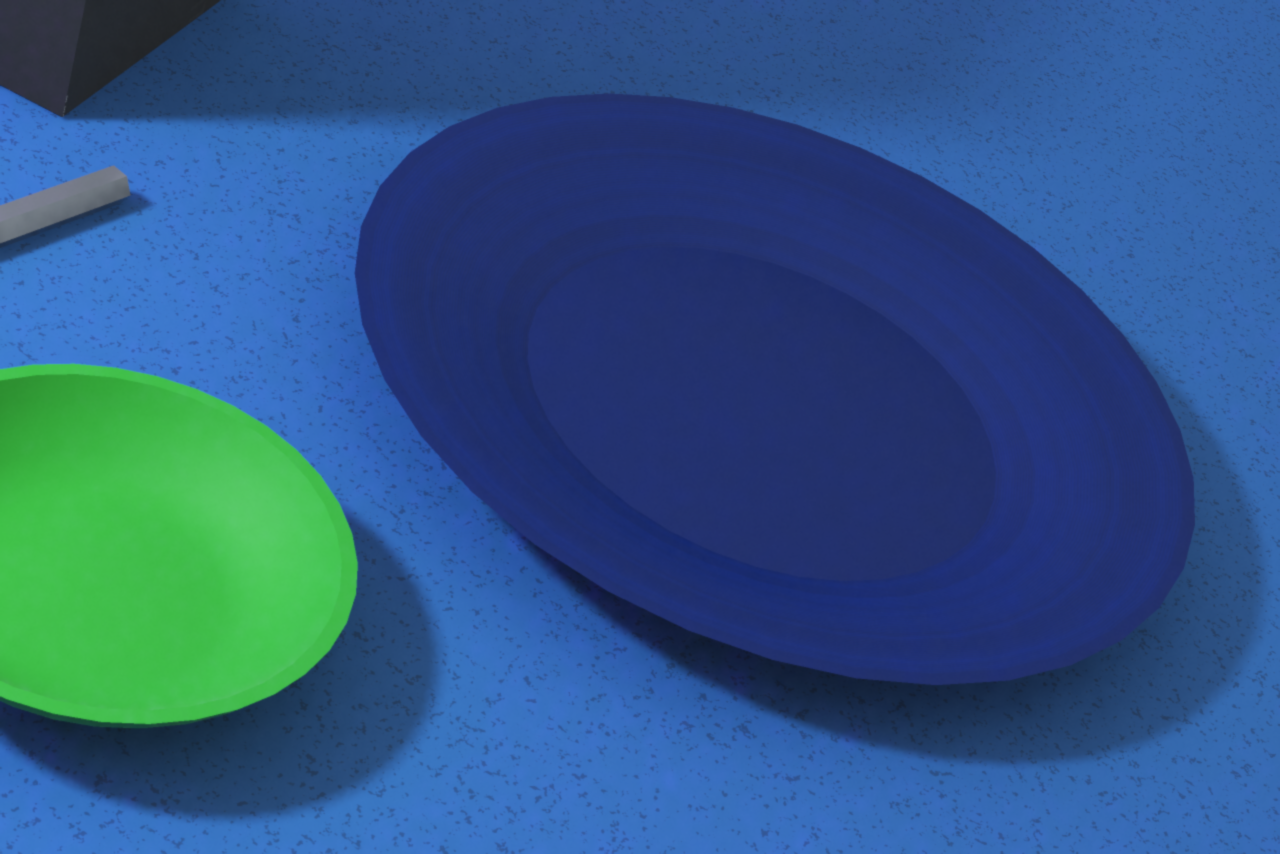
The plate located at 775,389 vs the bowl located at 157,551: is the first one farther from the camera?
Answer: yes
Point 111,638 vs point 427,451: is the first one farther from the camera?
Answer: no
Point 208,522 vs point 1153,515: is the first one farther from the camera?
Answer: no
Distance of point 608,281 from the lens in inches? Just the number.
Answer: 22.8
